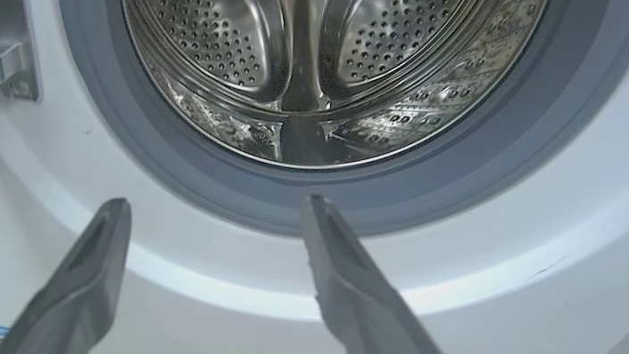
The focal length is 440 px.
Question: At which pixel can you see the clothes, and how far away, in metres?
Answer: The camera can't see the clothes from here.

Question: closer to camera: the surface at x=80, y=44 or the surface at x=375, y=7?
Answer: The closer one is the surface at x=80, y=44.

